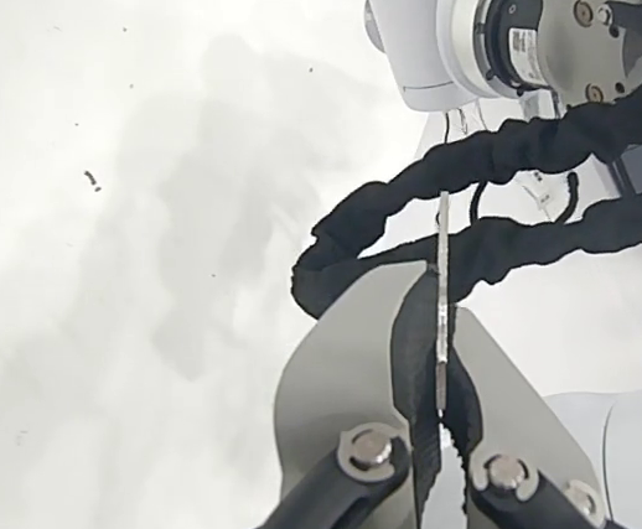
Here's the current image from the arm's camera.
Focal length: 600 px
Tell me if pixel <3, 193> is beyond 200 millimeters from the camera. yes
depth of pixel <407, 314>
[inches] 4.7 inches
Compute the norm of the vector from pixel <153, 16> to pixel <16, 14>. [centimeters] 9.8 centimeters
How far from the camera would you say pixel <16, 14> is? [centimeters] 35.7 centimeters
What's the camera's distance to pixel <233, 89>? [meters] 0.470 meters
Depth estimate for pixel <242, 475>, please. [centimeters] 35.3 centimeters
